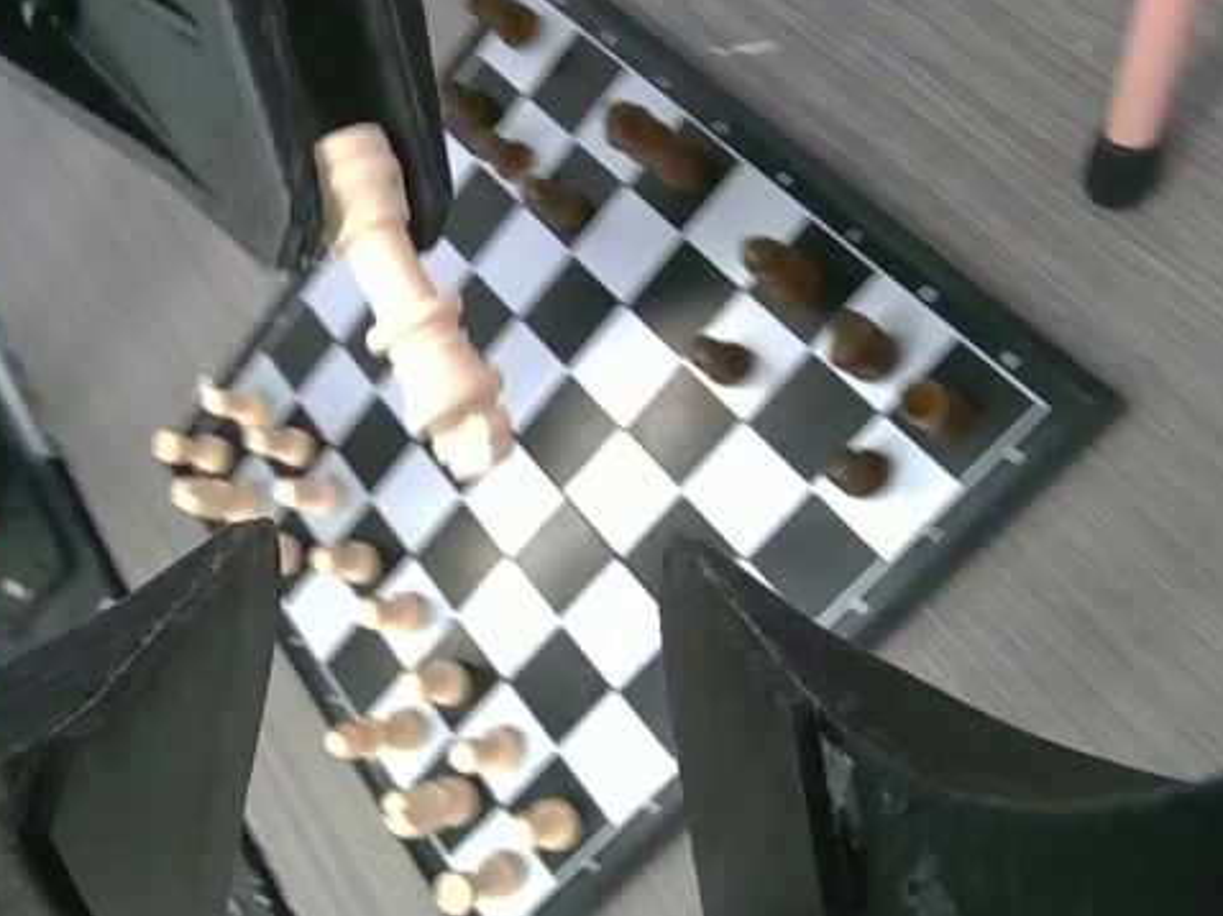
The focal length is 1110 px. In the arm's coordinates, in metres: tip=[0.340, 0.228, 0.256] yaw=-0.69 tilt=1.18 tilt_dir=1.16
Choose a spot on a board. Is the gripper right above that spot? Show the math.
Board: at (663, 456)
Going straight down, the gripper lands at: (899, 618)
Offset right in the image ≈ -0.071 m
Offset up in the image ≈ 0.056 m
Image right, in the arm's axes = (cos(yaw), sin(yaw)) = (cos(-0.69), sin(-0.69)) = (0.771, -0.637)
Image up, in the arm's axes = (-sin(yaw), cos(yaw)) = (0.637, 0.771)
Move = offset right × image right + offset up × image up = -0.071 × (0.771, -0.637) + 0.056 × (0.637, 0.771) = (-0.019, 0.088) m
Goal = tip + move = (0.340, 0.228) + (-0.019, 0.088) = (0.321, 0.316) m
Distance to move = √((-0.019)² + 0.088²) = 0.090 m
Lined up (within 0.02 m)? 0.090 ≥ 0.02, so no
